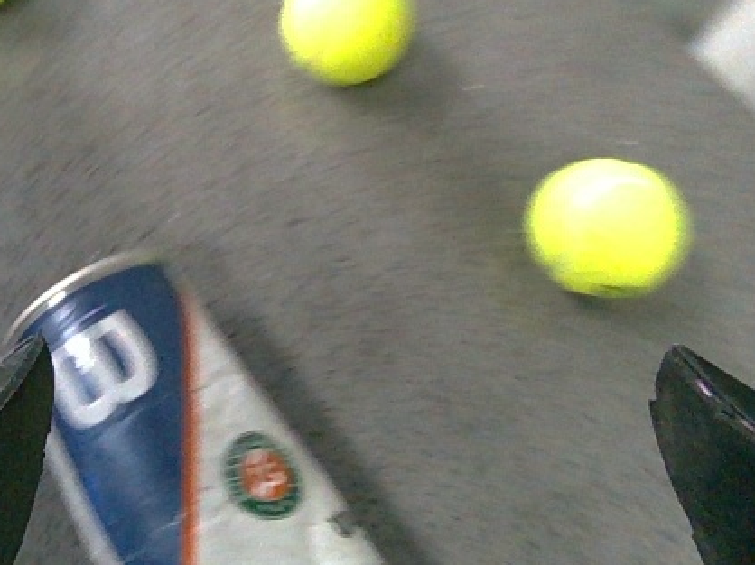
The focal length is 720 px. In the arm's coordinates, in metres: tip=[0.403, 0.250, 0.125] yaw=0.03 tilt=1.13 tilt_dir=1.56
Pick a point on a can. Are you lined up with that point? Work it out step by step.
Can: at (205, 509)
Spot straight below the gripper: (256, 549)
Gap right in the picture: about -0.017 m
Gap up in the picture: about 0.011 m
Picture right, in the arm's axes = (cos(yaw), sin(yaw)) = (cos(0.03), sin(0.03)) = (1.000, 0.030)
Picture up, in the arm's axes = (-sin(yaw), cos(yaw)) = (-0.030, 1.000)
Move = gap right * picture right + gap up * picture up = -0.017 * (1.000, 0.030) + 0.011 * (-0.030, 1.000) = (-0.017, 0.010) m
Target = tip + move = (0.403, 0.250) + (-0.017, 0.010) = (0.386, 0.260) m
Distance to move = sqrt((-0.017)^2 + 0.010^2) = 0.01972 m
Lined up (within 0.02 m)? 0.01972 < 0.02, so yes
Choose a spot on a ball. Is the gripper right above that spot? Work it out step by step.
Ball: at (349, 11)
Spot straight below the gripper: (256, 549)
Gap right in the picture: about 0.039 m
Gap up in the picture: about 0.251 m
Picture right, in the arm's axes = (cos(yaw), sin(yaw)) = (cos(0.03), sin(0.03)) = (1.000, 0.030)
Picture up, in the arm's axes = (-sin(yaw), cos(yaw)) = (-0.030, 1.000)
Move = gap right * picture right + gap up * picture up = 0.039 * (1.000, 0.030) + 0.251 * (-0.030, 1.000) = (0.031, 0.252) m
Target = tip + move = (0.403, 0.250) + (0.031, 0.252) = (0.434, 0.502) m
Distance to move = sqrt(0.031^2 + 0.252^2) = 0.254 m
Lined up (within 0.02 m)? 0.254 >= 0.02, so no
